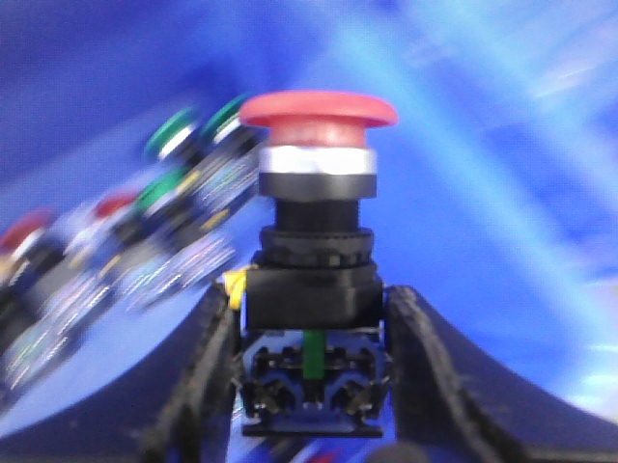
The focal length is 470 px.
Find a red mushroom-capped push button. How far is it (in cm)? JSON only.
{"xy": [329, 120], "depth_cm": 10.5}
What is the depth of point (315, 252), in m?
0.106
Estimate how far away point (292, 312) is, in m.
0.104
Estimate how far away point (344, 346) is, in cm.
10.6
